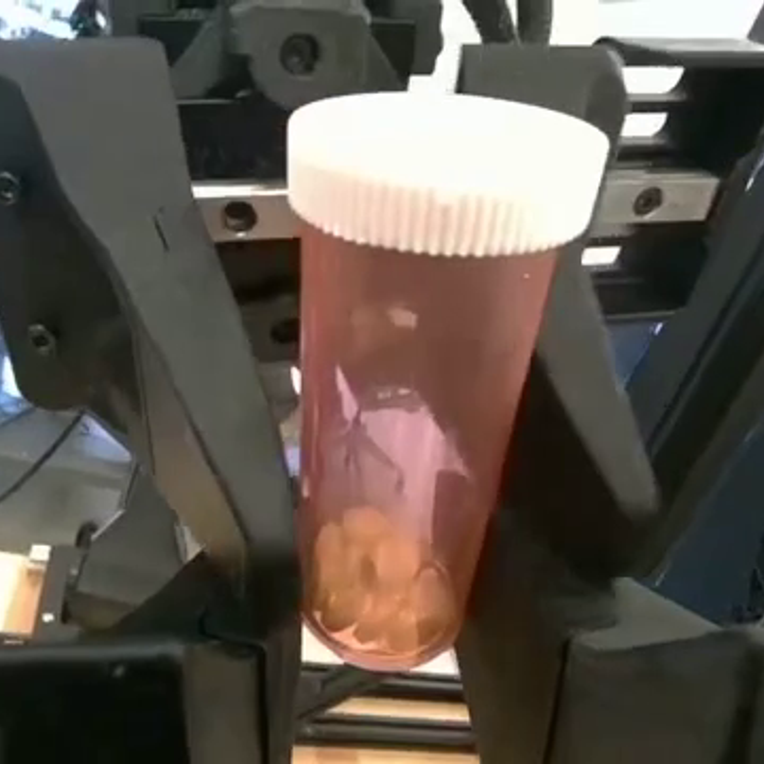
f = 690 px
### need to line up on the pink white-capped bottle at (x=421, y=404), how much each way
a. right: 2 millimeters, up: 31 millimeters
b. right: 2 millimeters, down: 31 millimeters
a.

